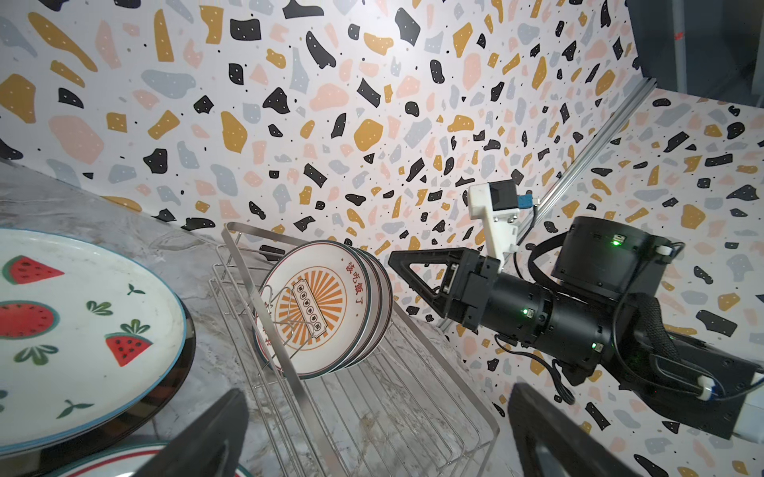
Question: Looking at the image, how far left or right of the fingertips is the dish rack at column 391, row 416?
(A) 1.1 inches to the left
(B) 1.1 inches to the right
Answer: (B) 1.1 inches to the right

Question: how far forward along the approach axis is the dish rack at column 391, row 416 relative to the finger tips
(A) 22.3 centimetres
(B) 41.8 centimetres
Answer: (A) 22.3 centimetres

